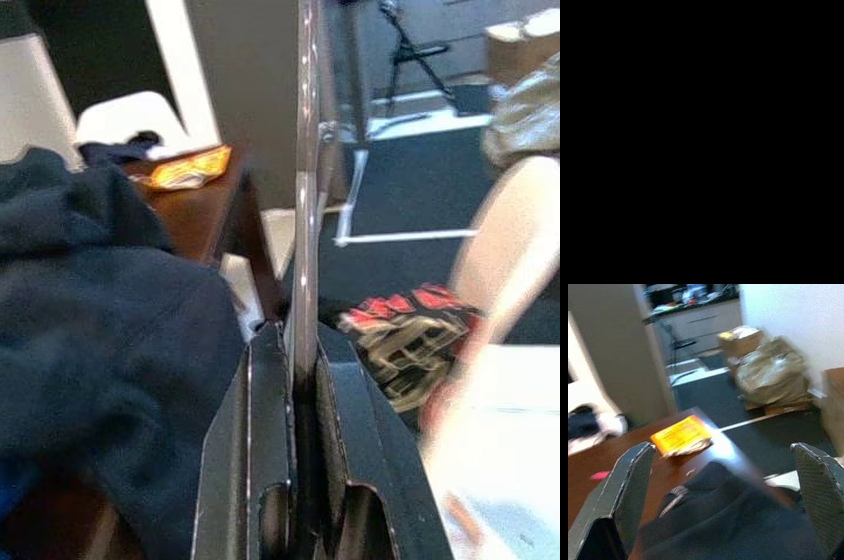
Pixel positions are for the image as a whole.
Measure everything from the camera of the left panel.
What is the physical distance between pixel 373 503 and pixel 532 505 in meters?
0.962

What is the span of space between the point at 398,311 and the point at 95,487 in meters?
0.312

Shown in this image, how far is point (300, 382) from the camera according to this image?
84 millimetres

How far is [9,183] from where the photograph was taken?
0.362 m

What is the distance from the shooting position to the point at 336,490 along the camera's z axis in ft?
0.221

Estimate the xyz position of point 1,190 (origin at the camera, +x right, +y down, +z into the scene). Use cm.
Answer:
(-22.0, -7.0, 36.0)

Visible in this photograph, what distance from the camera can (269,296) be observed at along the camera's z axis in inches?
34.72

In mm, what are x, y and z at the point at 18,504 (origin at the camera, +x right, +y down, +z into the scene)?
(-144, 123, 252)

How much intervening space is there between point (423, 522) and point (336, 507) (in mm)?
12

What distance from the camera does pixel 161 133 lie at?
1266 mm

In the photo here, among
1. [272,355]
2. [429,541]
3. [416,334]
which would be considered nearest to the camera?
[429,541]

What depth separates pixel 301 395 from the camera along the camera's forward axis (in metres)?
0.083

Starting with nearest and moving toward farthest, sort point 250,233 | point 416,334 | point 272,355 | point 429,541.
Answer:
point 429,541 < point 272,355 < point 416,334 < point 250,233

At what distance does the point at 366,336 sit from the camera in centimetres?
44.3

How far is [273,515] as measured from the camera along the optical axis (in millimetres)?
63

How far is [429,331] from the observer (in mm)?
428

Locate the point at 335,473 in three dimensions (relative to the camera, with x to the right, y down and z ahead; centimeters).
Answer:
(0.8, 2.8, 6.9)

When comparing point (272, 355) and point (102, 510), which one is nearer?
point (272, 355)

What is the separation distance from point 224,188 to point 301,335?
56.3 centimetres

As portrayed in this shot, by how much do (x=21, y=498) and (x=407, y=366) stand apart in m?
0.305

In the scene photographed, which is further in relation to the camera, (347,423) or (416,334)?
(416,334)

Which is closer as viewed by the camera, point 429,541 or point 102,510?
point 429,541
